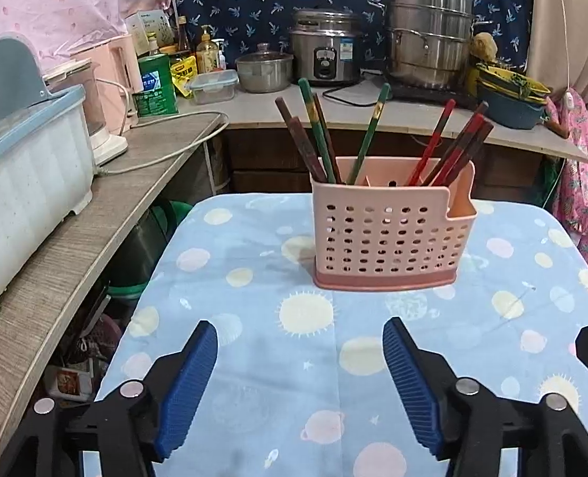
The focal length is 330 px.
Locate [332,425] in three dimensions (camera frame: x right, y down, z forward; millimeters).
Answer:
(35, 171, 261)

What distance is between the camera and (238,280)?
40.6cm

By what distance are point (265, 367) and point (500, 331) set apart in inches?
10.69

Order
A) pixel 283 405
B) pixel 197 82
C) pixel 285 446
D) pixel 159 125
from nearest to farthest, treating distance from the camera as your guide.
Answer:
pixel 285 446 < pixel 283 405 < pixel 159 125 < pixel 197 82

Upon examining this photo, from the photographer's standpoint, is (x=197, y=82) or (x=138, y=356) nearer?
(x=138, y=356)

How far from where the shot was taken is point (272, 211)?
1.710ft

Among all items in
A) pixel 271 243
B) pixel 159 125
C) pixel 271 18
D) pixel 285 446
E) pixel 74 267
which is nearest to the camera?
pixel 285 446

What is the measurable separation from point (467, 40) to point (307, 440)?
1034mm

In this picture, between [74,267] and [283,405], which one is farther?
[74,267]

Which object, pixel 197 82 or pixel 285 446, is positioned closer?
pixel 285 446

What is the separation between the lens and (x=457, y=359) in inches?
11.64

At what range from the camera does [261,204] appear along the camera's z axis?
1.767 ft

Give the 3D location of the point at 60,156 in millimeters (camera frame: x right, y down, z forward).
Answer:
(-319, -112, 349)

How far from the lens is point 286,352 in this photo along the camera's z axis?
1.066 feet

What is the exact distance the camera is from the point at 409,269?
1.197 ft

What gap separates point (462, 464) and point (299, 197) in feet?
1.692

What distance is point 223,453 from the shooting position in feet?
0.794

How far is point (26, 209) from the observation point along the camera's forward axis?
30.6cm

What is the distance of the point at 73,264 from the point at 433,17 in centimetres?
98.5

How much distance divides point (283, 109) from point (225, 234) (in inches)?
10.06

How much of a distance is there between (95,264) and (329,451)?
0.335 m

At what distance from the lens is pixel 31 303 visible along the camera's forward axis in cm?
29.6

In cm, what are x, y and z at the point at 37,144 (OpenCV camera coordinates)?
(-32.4, -11.8, 30.1)
